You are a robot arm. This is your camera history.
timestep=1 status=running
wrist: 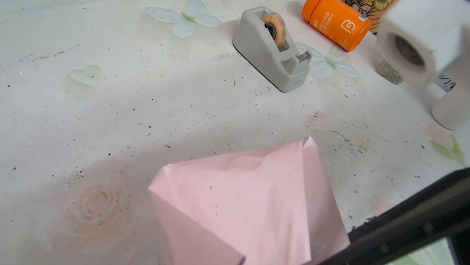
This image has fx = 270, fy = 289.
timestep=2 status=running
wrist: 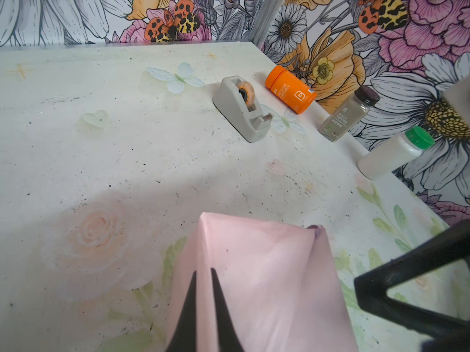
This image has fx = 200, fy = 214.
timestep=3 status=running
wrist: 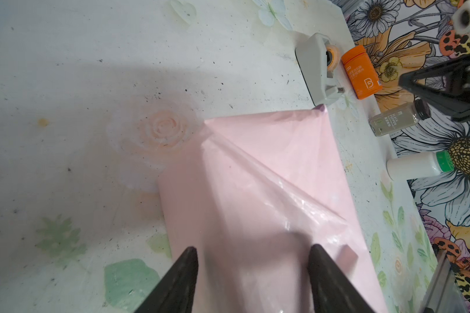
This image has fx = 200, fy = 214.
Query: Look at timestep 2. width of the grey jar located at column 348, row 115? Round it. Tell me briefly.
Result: 2 in wide.
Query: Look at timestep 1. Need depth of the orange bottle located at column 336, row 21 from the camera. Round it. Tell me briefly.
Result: 18 in, roughly.
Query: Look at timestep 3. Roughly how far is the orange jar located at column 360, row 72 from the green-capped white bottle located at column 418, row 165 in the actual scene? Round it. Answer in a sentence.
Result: It comes to 9 in.
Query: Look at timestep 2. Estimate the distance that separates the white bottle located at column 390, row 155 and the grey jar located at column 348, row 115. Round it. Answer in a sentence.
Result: The distance is about 4 in.
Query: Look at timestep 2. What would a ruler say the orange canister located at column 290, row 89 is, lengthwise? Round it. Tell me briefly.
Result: Probably 4 in.
